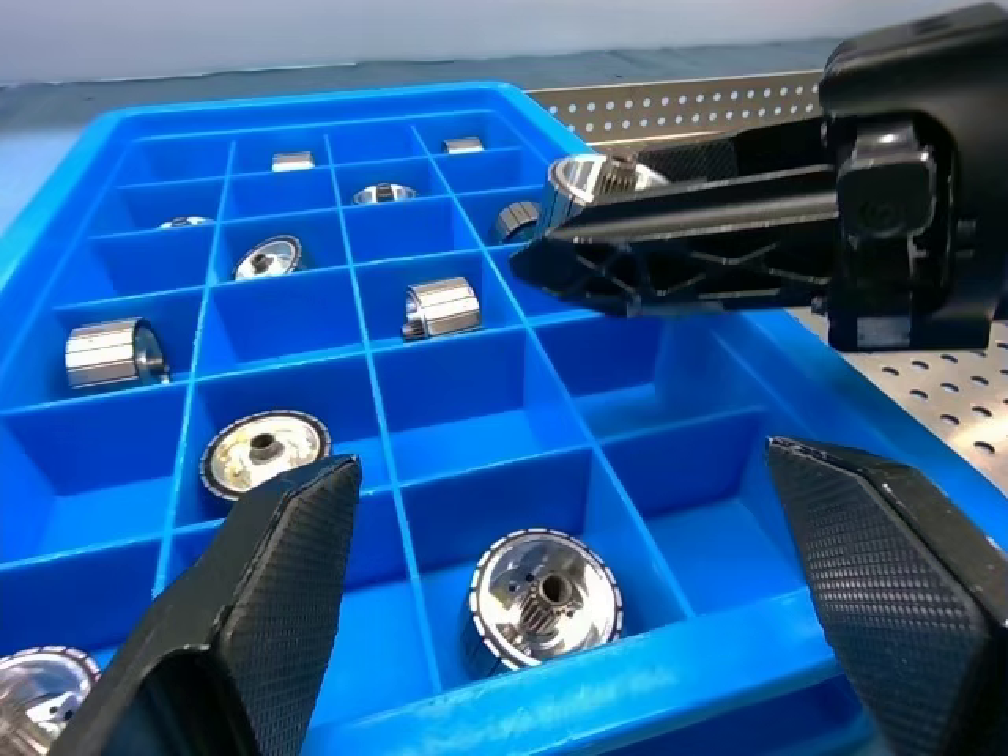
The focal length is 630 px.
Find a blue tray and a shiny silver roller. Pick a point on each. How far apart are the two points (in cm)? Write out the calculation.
Blue tray: pixel (583, 424), depth ~ 16.4 cm
Shiny silver roller: pixel (544, 599), depth ~ 13.9 cm
Offset in the image plane ~ 3.9 cm
Depth offset = 16.4 - 13.9 = 2.5 cm
Distance = sqrt(offset in the image plane**2 + depth offset**2) = sqrt(3.9**2 + 2.5**2) = 4.6 cm
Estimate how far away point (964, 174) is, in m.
0.100
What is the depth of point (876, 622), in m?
0.074
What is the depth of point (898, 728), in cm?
7.0
